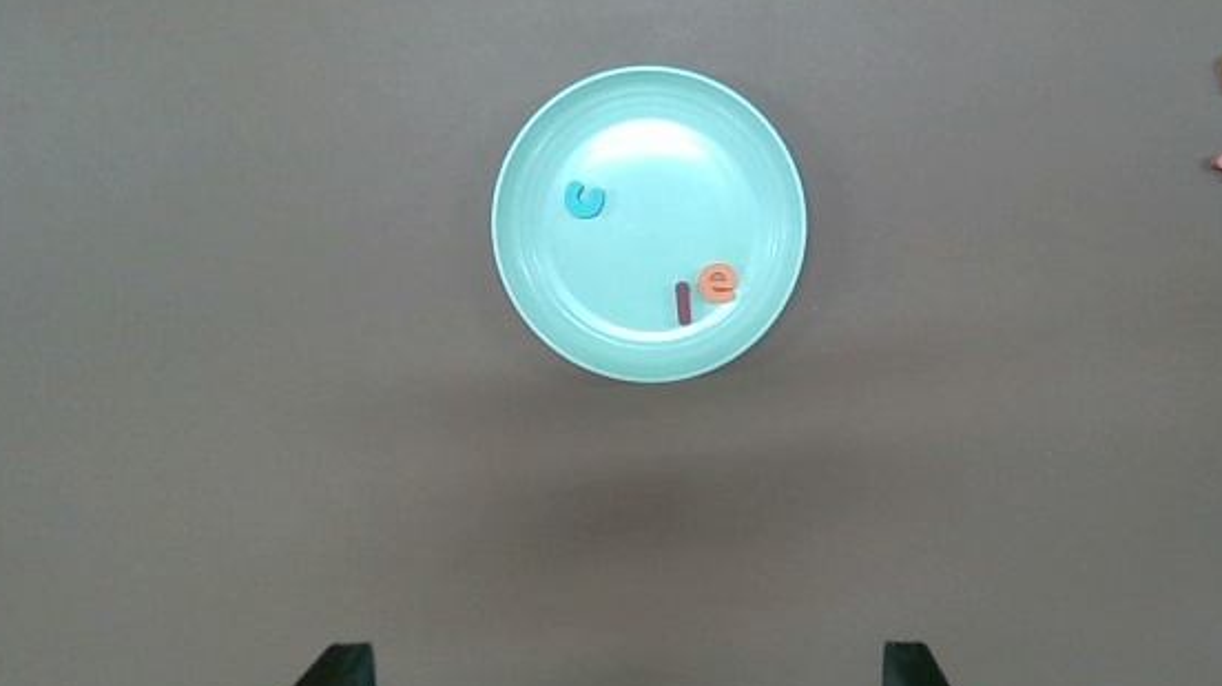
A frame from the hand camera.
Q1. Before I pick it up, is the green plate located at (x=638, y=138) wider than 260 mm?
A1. nope

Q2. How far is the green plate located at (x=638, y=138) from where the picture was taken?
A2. About 547 mm from the camera.

